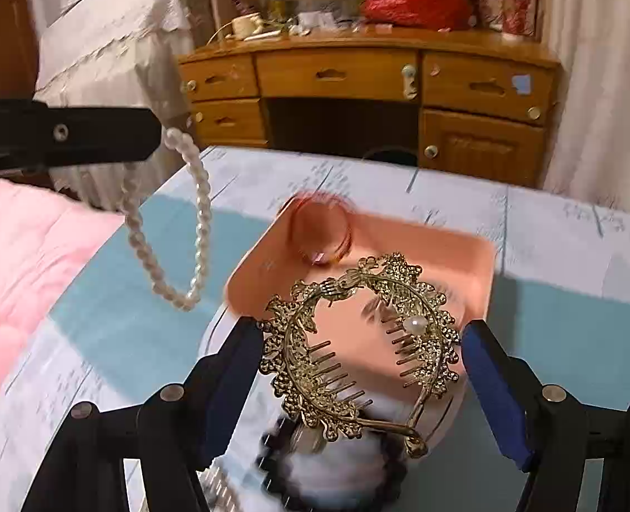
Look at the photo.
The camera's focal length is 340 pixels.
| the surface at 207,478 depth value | 0.188 m |
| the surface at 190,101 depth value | 1.190 m |
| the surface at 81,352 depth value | 0.273 m |
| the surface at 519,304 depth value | 0.245 m |
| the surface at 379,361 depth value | 0.229 m |
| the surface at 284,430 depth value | 0.204 m |
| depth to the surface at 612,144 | 0.381 m |
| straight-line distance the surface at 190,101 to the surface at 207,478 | 1.323 m |
